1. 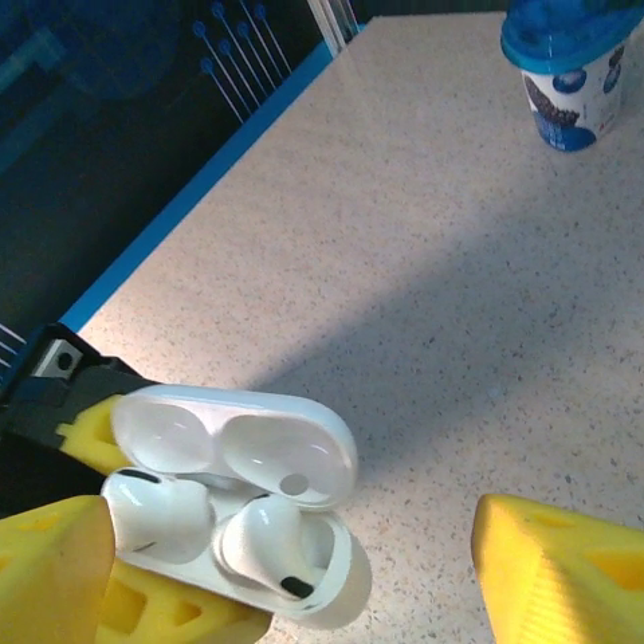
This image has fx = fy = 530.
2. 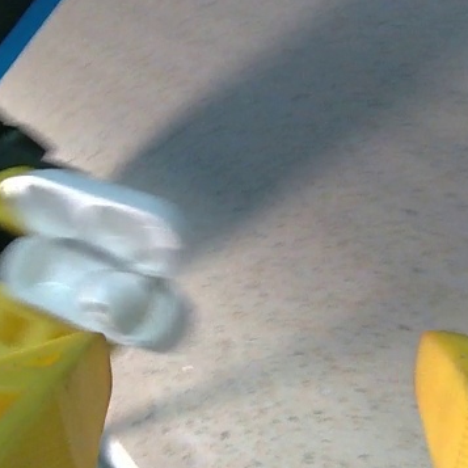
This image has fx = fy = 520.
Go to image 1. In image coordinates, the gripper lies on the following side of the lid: left.
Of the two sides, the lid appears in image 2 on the left.
